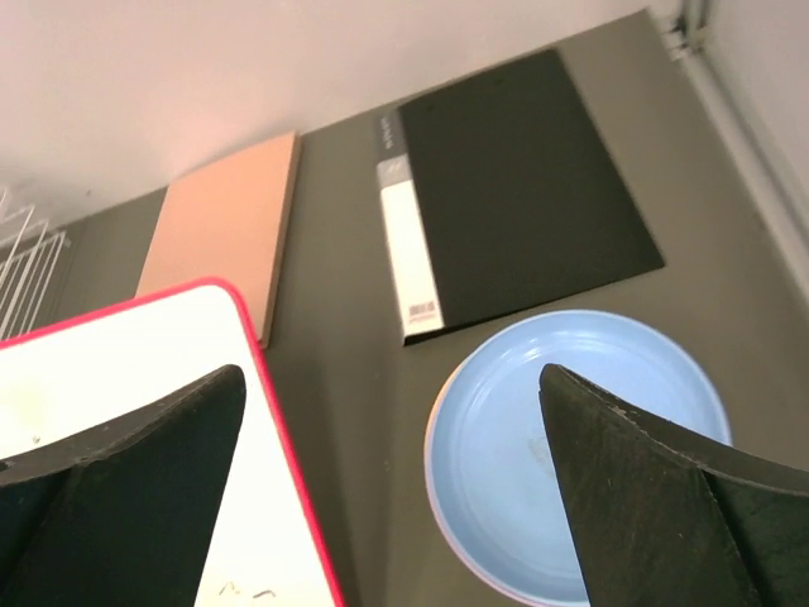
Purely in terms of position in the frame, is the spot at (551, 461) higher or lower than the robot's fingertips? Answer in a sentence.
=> In the frame, the spot at (551, 461) appears lower than the robot's fingertips.
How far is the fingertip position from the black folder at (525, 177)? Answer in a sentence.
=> It's 40.9 cm.
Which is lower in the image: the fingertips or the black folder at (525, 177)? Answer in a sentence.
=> The fingertips are lower in the image.
